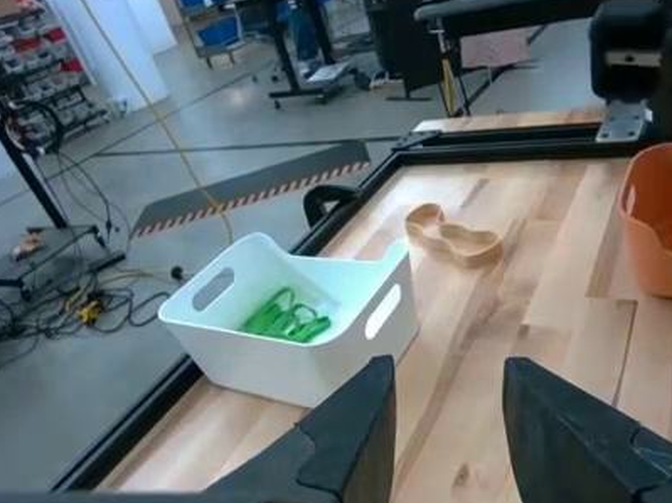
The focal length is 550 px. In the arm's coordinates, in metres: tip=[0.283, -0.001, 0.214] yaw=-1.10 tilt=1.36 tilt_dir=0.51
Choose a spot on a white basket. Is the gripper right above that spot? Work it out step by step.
White basket: pixel (285, 320)
Where the gripper would land: below the picture
Offset right in the picture ~ -0.168 m
Offset up in the picture ~ 0.353 m
Picture right, in the arm's axes = (cos(yaw), sin(yaw)) = (cos(-1.10), sin(-1.10)) = (0.454, -0.891)
Picture up, in the arm's axes = (-sin(yaw), cos(yaw)) = (0.891, 0.454)
Move = offset right * picture right + offset up * picture up = -0.168 * (0.454, -0.891) + 0.353 * (0.891, 0.454) = (0.238, 0.310) m
New position = tip + move = (0.283, -0.001) + (0.238, 0.310) = (0.521, 0.309) m
Distance to move = sqrt(0.238**2 + 0.310**2) = 0.391 m
Lined up (within 0.02 m)? 0.391 >= 0.02, so no
